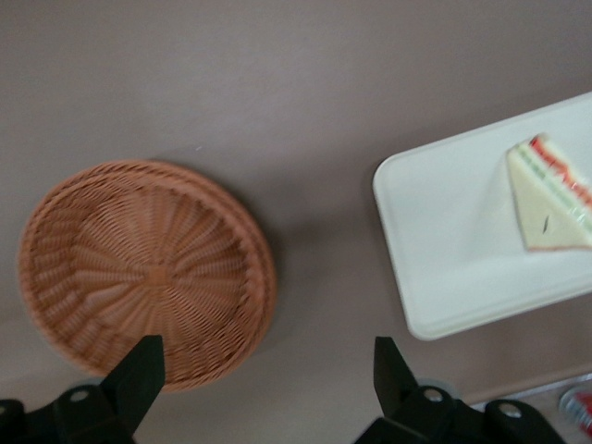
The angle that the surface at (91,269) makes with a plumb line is 90 deg.
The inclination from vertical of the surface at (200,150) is 90 deg.
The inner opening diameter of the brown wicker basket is 26.8 centimetres.
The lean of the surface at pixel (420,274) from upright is 89 deg.
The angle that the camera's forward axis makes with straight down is 15 deg.
